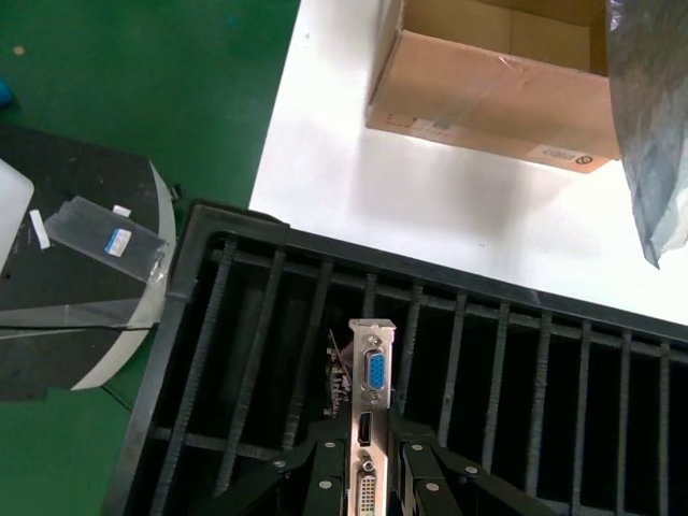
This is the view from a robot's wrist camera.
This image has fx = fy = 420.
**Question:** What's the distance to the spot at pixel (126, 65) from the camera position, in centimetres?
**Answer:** 122.0 cm.

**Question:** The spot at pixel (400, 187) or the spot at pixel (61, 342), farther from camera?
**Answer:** The spot at pixel (61, 342).

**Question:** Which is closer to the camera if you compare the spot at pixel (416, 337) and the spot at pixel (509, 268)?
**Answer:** The spot at pixel (416, 337).

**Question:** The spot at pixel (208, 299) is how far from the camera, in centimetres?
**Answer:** 33.6 cm.

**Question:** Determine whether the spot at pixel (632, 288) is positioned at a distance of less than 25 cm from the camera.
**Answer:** No.

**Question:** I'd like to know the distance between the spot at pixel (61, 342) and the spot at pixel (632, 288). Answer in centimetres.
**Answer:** 97.6 cm.

